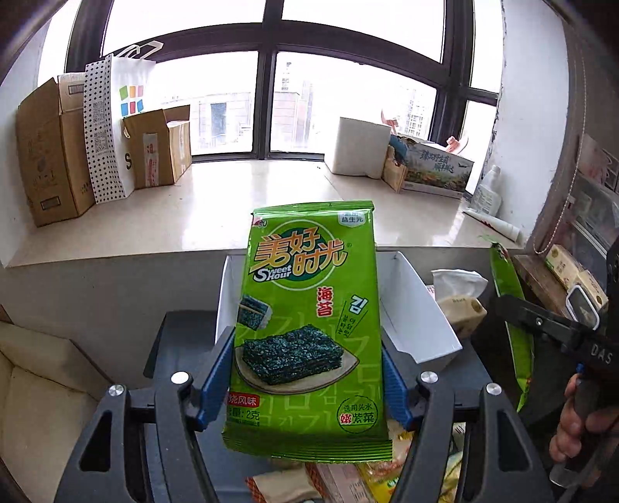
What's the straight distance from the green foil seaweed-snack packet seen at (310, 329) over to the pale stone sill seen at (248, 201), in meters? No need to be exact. About 0.42 m.
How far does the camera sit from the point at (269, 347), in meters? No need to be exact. 0.10 m or so.
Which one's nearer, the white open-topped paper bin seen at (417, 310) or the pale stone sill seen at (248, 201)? The white open-topped paper bin is nearer the lens.
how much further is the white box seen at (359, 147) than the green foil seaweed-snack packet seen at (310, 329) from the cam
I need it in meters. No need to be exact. Around 0.52 m, I think.
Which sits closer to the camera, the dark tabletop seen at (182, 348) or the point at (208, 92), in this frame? The dark tabletop seen at (182, 348), by the look of it.
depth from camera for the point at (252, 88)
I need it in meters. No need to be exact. The point at (252, 88) sits about 0.62 m away.
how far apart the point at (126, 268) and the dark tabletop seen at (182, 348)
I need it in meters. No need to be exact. My estimate is 0.16 m.
